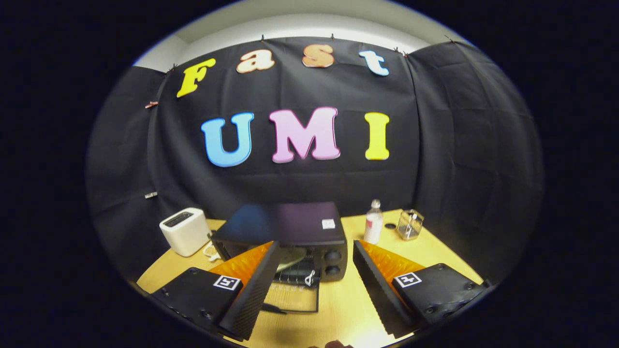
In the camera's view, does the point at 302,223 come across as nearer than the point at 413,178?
Yes

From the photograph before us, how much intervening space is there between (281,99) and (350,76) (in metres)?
0.445

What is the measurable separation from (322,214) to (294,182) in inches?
17.04

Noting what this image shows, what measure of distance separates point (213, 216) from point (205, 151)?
44.2 cm

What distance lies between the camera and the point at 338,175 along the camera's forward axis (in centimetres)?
82.9

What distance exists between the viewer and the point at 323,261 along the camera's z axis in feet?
0.984

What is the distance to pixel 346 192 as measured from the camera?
85.2 cm

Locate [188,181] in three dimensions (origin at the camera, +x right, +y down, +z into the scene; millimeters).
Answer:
(-741, 6, 717)

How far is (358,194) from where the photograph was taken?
2.831ft

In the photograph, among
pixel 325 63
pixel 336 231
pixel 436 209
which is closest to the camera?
pixel 336 231

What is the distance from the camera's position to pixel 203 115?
2.177 ft

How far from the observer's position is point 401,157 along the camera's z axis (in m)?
0.853

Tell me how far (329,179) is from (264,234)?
0.558 m

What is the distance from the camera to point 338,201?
33.78 inches

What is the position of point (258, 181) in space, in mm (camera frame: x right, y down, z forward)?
(-288, 5, 792)

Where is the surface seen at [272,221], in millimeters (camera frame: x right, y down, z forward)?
(-108, 120, 388)

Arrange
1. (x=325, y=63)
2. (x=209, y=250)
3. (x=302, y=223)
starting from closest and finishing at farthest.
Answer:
(x=302, y=223) → (x=209, y=250) → (x=325, y=63)

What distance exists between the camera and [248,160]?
764 millimetres

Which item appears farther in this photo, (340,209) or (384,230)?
(340,209)

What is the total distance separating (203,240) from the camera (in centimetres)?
50.7

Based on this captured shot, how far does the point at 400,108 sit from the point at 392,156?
371 mm

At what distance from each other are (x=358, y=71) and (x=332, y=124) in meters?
0.474
